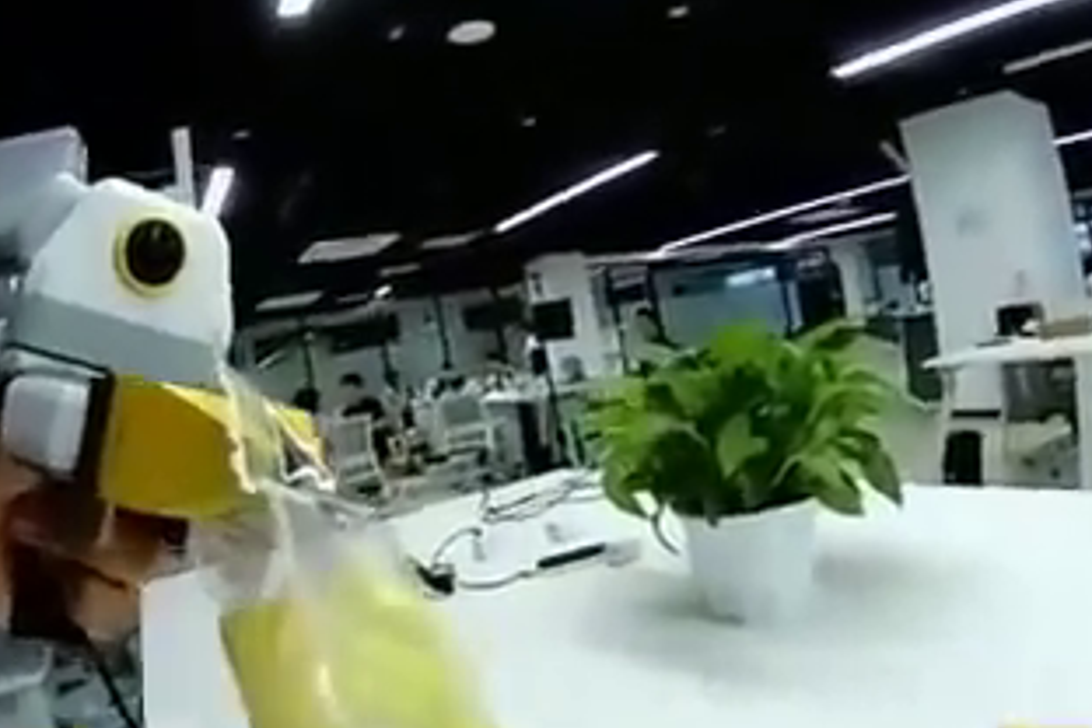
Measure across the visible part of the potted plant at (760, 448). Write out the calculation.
Real size ≈ 25.4 cm
Opposite edges: (679, 522), (855, 363)
Apparent size = sqrt((855 - 679)^2 + (522 - 363)^2) = 237 px
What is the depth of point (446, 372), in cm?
581.1
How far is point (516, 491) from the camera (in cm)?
181.2
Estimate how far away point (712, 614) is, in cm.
80.7
